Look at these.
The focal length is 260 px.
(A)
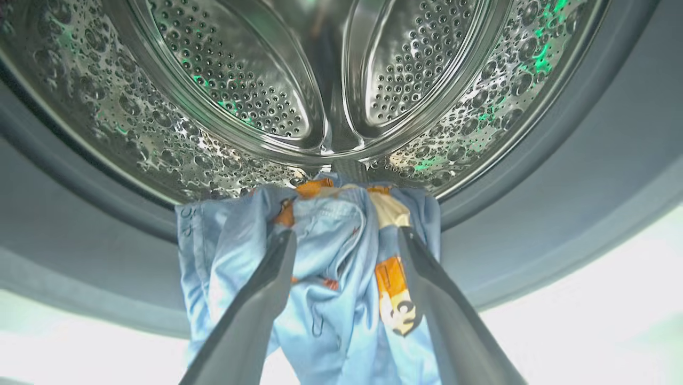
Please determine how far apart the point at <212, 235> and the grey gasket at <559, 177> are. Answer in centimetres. 20.7 centimeters
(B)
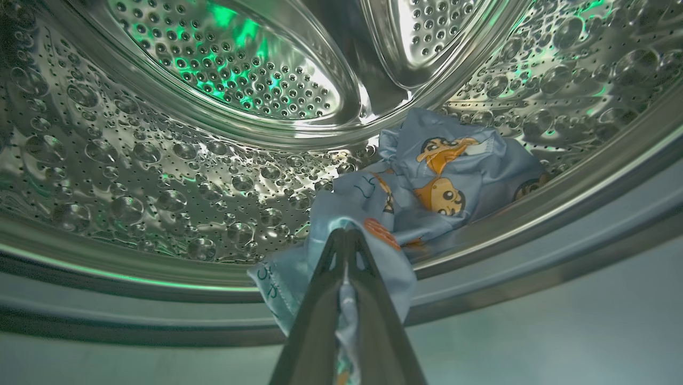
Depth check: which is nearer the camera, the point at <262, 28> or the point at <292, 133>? the point at <262, 28>
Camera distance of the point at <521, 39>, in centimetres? 25.9 centimeters
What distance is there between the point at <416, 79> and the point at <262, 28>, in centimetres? 20.0 centimeters
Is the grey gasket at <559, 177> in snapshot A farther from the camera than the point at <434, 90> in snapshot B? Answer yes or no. no
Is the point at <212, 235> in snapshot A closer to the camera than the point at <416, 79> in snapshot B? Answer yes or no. yes
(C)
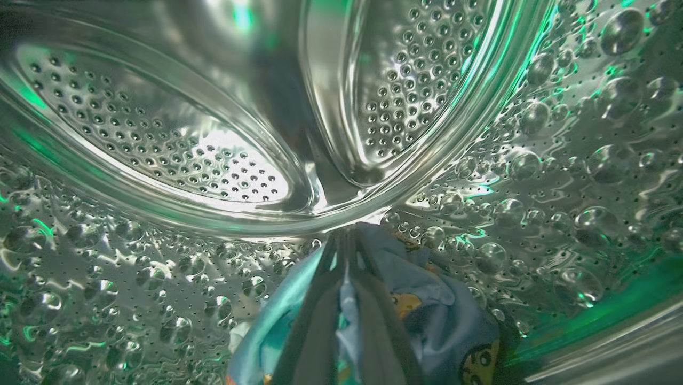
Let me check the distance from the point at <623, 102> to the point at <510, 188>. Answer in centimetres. 9.0 centimeters
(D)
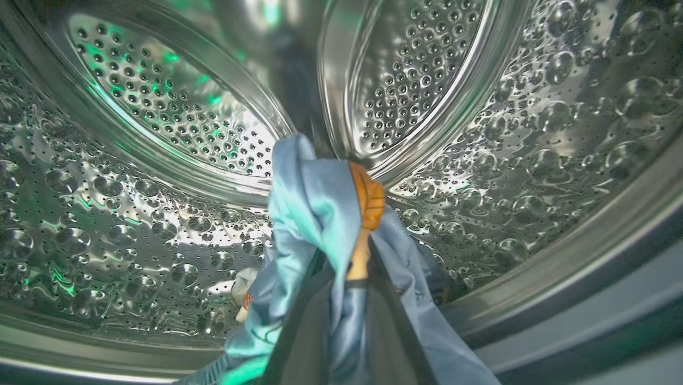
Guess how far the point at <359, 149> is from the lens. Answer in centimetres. 36.5 centimeters
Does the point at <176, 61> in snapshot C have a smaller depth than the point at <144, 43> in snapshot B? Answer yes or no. yes
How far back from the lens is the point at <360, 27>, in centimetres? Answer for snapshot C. 22.8 centimeters
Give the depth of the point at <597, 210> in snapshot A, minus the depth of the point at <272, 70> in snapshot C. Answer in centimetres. -12.9 centimeters
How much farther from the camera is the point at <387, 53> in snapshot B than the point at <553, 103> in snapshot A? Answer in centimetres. 17.1 centimeters
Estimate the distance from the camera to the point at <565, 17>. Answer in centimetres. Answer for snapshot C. 18.3 centimeters
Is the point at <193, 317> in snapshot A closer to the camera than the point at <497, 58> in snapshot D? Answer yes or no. yes
